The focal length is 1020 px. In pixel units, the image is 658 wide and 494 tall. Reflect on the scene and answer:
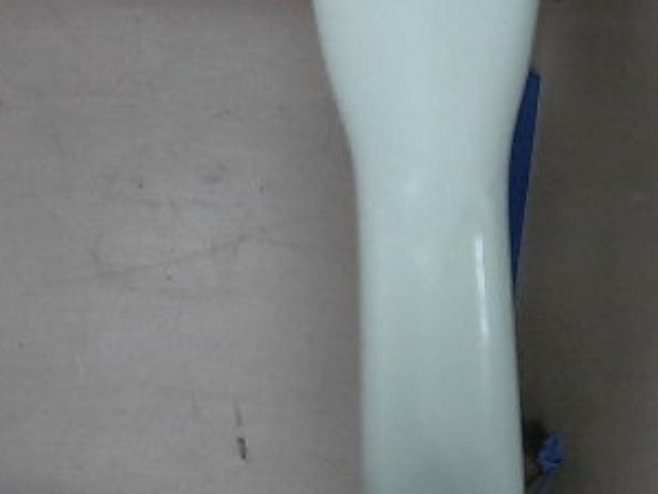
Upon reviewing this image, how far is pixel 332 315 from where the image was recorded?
42.2cm

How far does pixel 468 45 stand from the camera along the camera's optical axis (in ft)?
0.501

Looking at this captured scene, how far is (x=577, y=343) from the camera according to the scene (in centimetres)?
41.7

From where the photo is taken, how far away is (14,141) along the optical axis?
0.415 m

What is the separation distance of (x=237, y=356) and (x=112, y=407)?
2.26 inches

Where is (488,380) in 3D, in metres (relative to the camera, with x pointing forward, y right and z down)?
(0.148, 0.023, 0.019)

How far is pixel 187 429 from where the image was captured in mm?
435

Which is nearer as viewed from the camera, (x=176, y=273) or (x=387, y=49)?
(x=387, y=49)

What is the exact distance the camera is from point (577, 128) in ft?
1.311

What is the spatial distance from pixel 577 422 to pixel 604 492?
33 millimetres

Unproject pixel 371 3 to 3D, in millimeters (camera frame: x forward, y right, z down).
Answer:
(154, 7, -37)

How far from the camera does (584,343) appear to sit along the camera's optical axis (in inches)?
16.43

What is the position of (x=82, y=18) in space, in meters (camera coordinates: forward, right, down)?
(0.403, -0.097, -0.090)

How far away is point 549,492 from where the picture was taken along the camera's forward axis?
1.413 ft

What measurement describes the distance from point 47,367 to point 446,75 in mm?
321

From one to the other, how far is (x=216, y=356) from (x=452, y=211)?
0.948ft

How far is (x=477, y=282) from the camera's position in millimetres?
150

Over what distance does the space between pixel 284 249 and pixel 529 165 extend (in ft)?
0.345

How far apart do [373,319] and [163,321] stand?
0.285 meters
